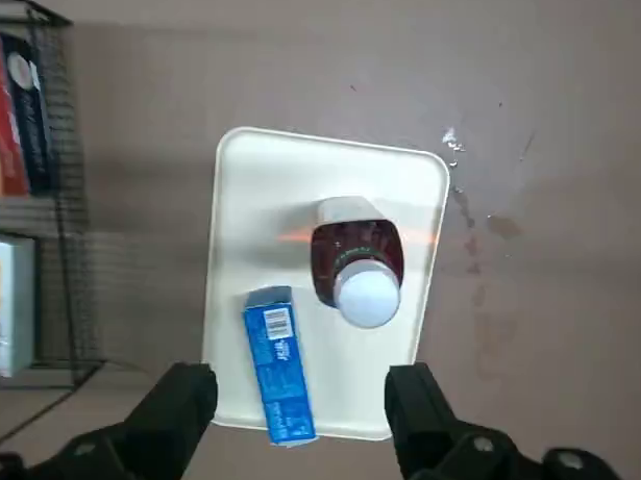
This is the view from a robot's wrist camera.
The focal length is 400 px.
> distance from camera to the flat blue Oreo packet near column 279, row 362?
44.7 cm
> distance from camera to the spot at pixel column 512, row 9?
43.2 cm
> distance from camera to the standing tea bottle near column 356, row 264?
24.7 cm
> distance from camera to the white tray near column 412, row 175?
46.6 cm
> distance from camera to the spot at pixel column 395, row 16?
43.2 cm
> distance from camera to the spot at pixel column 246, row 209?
47.3 cm
